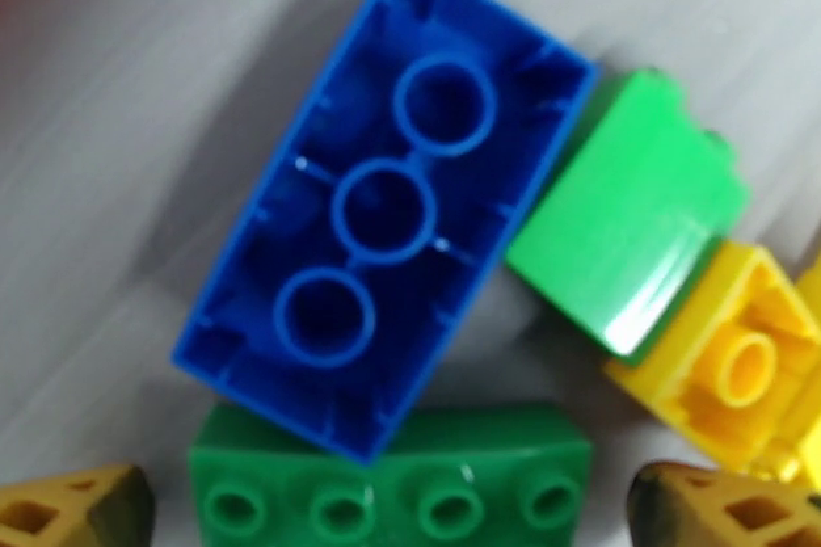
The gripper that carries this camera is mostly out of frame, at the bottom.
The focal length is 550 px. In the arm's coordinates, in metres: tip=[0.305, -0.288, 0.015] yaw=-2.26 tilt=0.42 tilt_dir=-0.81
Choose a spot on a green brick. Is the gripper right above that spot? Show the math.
Green brick: pixel (464, 510)
Spot straight below the gripper: (391, 510)
Gap right in the picture ≈ 0.010 m
Gap up in the picture ≈ 0.008 m
Picture right, in the arm's axes = (cos(yaw), sin(yaw)) = (cos(-2.26), sin(-2.26)) = (-0.636, -0.772)
Picture up, in the arm's axes = (-sin(yaw), cos(yaw)) = (0.772, -0.636)
Move = gap right × picture right + gap up × picture up = 0.010 × (-0.636, -0.772) + 0.008 × (0.772, -0.636) = (0.000, -0.013) m
Goal = tip + move = (0.305, -0.288) + (0.000, -0.013) = (0.305, -0.301) m
Length of the move = √(0.000² + (-0.013)²) = 0.013 m
Lined up (within 0.02 m)? 0.013 < 0.02, so yes
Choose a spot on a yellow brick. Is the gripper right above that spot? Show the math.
Yellow brick: pixel (731, 361)
Spot straight below the gripper: (391, 510)
Gap right in the picture ≈ 0.055 m
Gap up in the picture ≈ 0.030 m
Picture right, in the arm's axes = (cos(yaw), sin(yaw)) = (cos(-2.26), sin(-2.26)) = (-0.636, -0.772)
Picture up, in the arm's axes = (-sin(yaw), cos(yaw)) = (0.772, -0.636)
Move = gap right × picture right + gap up × picture up = 0.055 × (-0.636, -0.772) + 0.030 × (0.772, -0.636) = (-0.012, -0.062) m
Goal = tip + move = (0.305, -0.288) + (-0.012, -0.062) = (0.293, -0.350) m
Length of the move = √((-0.012)² + (-0.062)²) = 0.063 m
Lined up (within 0.02 m)? 0.063 ≥ 0.02, so no
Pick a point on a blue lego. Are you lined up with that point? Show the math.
Blue lego: pixel (450, 72)
Spot straight below the gripper: (391, 510)
Gap right in the picture ≈ 0.006 m
Gap up in the picture ≈ 0.073 m
Picture right, in the arm's axes = (cos(yaw), sin(yaw)) = (cos(-2.26), sin(-2.26)) = (-0.636, -0.772)
Picture up, in the arm's axes = (-sin(yaw), cos(yaw)) = (0.772, -0.636)
Move = gap right × picture right + gap up × picture up = 0.006 × (-0.636, -0.772) + 0.073 × (0.772, -0.636) = (0.053, -0.051) m
Goal = tip + move = (0.305, -0.288) + (0.053, -0.051) = (0.358, -0.339) m
Length of the move = √(0.053² + (-0.051)²) = 0.074 m
Lined up (within 0.02 m)? 0.074 ≥ 0.02, so no
